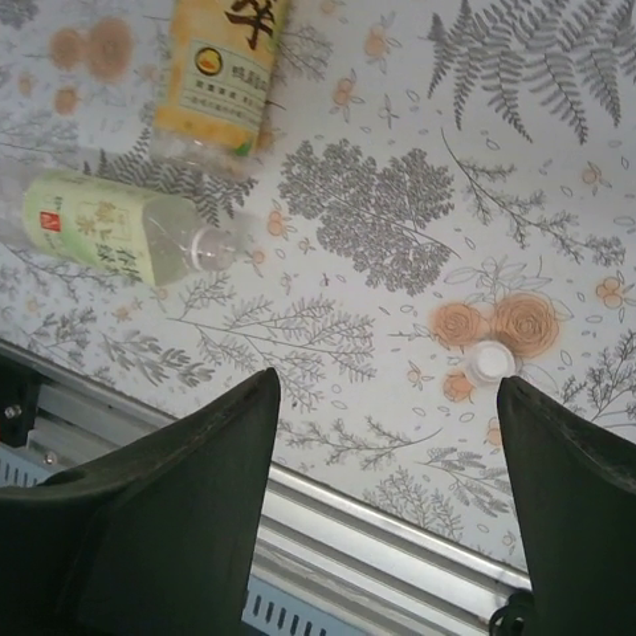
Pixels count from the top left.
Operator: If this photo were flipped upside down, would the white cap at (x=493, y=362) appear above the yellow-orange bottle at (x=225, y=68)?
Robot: Yes
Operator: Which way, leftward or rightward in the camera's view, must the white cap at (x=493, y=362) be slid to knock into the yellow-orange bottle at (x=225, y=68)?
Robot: Leftward
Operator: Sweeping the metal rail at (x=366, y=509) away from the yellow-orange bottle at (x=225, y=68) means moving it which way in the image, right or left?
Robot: Right
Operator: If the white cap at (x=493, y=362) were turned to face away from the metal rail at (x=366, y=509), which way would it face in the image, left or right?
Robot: Right
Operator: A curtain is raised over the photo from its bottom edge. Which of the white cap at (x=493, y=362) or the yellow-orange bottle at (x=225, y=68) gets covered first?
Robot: The white cap
